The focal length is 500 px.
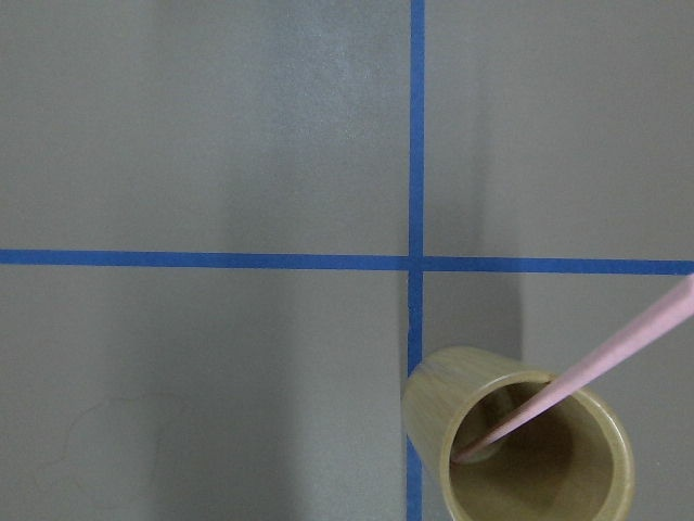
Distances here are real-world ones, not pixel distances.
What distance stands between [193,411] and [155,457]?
0.038 metres

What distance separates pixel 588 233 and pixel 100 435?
1.168ft

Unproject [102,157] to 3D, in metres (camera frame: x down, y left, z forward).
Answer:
(-0.069, 0.167, 0.341)

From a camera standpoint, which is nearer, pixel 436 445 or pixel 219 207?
pixel 436 445

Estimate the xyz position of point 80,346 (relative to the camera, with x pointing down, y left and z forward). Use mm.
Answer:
(58, 177, 332)

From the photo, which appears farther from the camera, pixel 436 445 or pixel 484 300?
pixel 484 300

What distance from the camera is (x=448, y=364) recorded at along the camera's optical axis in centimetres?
28.0

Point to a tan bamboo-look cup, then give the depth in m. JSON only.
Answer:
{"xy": [518, 444], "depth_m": 0.305}

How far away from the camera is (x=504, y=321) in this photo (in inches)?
13.49

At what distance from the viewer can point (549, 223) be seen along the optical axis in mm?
348

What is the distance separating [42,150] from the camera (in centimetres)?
34.0

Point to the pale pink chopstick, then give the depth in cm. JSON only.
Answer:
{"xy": [606, 354], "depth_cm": 17.0}

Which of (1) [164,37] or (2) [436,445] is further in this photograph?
(1) [164,37]

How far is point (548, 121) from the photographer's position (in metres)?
0.354

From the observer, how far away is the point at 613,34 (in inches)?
14.21

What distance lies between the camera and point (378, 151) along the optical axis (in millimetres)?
348

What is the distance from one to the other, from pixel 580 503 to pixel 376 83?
0.278m

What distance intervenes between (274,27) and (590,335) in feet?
1.005

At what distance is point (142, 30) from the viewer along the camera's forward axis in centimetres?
34.9
